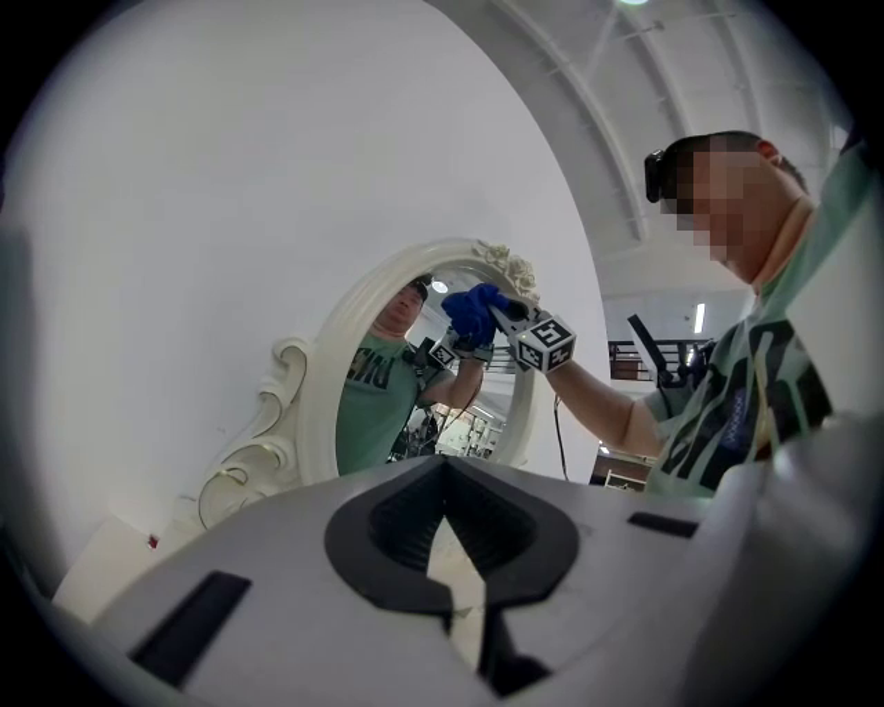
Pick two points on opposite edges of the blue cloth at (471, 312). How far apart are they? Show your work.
Physical size ≈ 11.9 cm
Edge pixels: (461, 335), (484, 283)
Size in the image = √((484 − 461)² + (335 − 283)²) = 57 px
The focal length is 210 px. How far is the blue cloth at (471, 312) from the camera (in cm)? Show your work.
Distance = focal length × physical size ÷ size in the image = 210 × 11.9 ÷ 57 = 43.8 cm
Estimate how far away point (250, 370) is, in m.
0.201
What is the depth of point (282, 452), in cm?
20.4
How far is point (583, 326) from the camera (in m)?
0.985
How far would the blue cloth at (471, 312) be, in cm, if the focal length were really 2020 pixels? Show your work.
Distance = focal length × physical size ÷ size in the image = 2020 × 11.9 ÷ 57 = 421.7 cm
